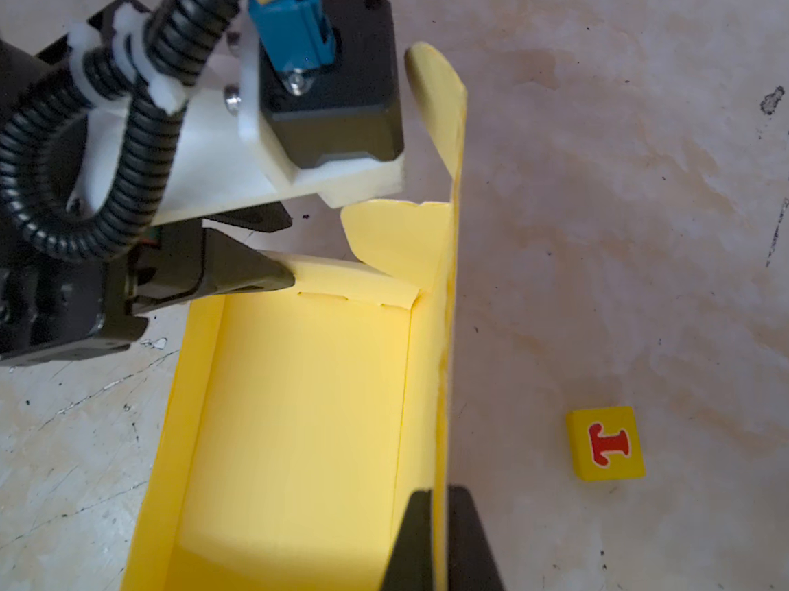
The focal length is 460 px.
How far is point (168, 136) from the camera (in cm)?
9.4
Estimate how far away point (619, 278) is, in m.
0.258
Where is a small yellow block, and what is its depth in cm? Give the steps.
Location: (604, 431)
Edges: (571, 447), (638, 441)
Apparent size = sqrt((638 - 571)**2 + (447 - 441)**2) = 67 px
True size ~ 3.1 cm
Depth = focal length * true size / apparent size = 460 * 3.1 / 67 = 21.3 cm
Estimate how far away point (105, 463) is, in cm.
24.8
